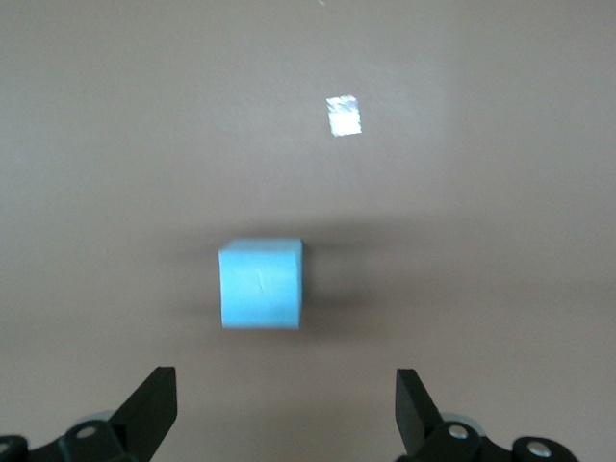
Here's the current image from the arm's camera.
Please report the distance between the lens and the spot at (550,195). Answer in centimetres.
32.8 cm, roughly.
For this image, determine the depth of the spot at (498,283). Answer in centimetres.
The spot at (498,283) sits about 34.4 cm away.
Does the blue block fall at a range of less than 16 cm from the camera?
No
